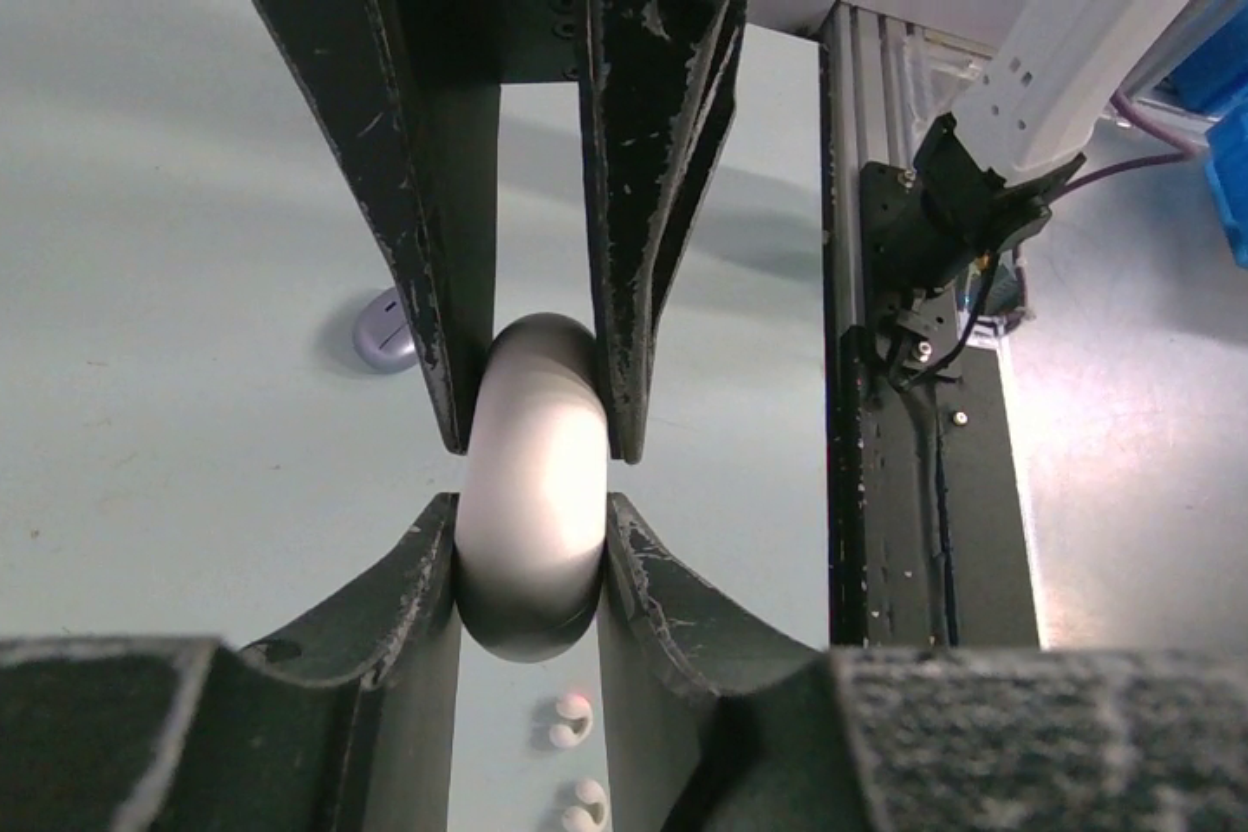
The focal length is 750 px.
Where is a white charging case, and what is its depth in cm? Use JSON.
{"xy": [536, 442], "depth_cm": 12.0}
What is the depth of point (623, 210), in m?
0.110
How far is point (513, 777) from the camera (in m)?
0.388
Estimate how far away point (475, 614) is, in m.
0.115
